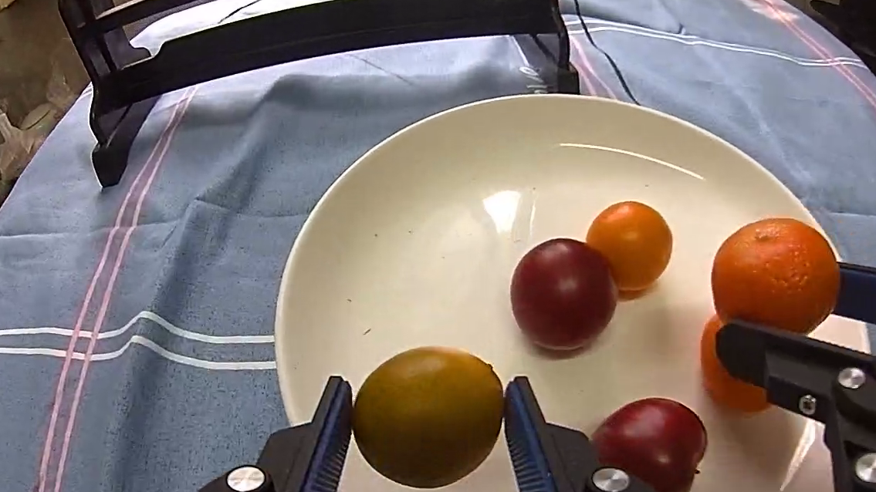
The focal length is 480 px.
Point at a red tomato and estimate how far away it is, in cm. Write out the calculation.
Position in the image: (563, 290)
Opposite edges: (544, 242), (581, 347)
Apparent span = √((581 − 544)² + (347 − 242)²) = 111 px
Actual span ≈ 4.1 cm
Depth = focal length × actual span ÷ apparent span = 480 × 4.1 ÷ 111 = 17.7 cm
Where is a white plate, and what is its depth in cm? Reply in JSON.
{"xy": [408, 251], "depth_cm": 21.8}
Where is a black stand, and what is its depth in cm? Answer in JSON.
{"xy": [130, 77], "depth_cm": 30.3}
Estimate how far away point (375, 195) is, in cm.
22.0
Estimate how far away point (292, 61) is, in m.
0.32
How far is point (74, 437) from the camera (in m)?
0.17
